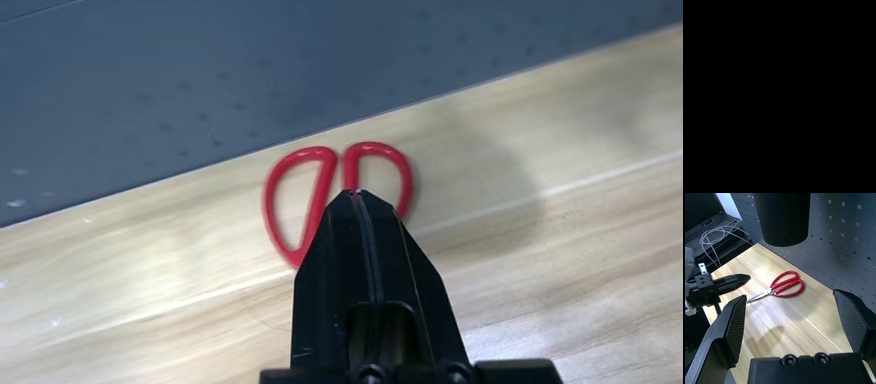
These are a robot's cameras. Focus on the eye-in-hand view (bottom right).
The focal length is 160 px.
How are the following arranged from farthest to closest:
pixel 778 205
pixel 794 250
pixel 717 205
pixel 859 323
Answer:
pixel 717 205, pixel 794 250, pixel 778 205, pixel 859 323

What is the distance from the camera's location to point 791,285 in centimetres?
41.5

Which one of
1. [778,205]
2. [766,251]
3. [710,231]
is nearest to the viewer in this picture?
[778,205]

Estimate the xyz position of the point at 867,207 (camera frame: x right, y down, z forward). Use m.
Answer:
(0.102, -0.095, 0.180)

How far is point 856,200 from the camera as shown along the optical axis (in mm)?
185

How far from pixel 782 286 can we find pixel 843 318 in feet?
1.049

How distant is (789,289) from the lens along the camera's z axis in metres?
0.417

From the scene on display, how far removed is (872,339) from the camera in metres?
0.081

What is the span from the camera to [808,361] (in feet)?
0.205

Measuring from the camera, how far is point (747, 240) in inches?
31.43

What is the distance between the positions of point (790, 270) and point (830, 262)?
0.166 meters

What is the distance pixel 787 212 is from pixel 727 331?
129mm

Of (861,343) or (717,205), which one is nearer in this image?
(861,343)

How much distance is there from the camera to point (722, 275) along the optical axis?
0.520 metres

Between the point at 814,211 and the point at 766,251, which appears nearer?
the point at 814,211

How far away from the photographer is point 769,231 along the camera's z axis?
0.588 ft

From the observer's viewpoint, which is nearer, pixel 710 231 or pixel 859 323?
pixel 859 323

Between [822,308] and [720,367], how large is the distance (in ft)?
1.015

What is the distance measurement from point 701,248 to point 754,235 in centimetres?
34.6

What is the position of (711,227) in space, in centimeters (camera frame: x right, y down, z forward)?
(-43.4, -39.0, 98.7)

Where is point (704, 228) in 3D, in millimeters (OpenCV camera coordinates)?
(-490, -386, 1002)

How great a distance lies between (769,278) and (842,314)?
36.0cm

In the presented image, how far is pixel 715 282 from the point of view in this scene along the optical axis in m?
0.299
